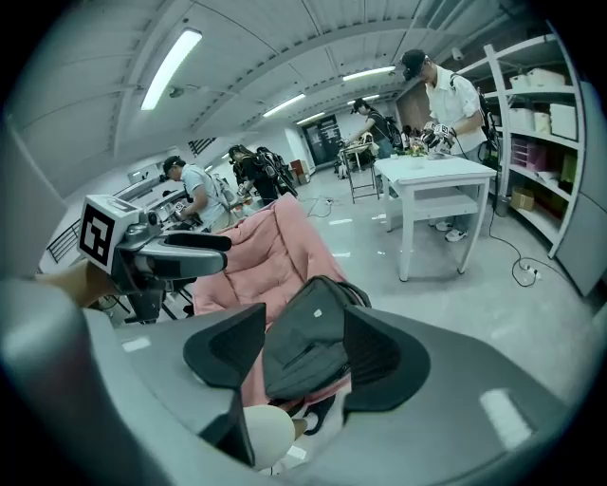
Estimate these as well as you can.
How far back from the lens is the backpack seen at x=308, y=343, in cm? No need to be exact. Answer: 35
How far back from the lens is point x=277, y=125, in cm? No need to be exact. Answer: 445
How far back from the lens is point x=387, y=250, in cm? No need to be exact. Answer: 131
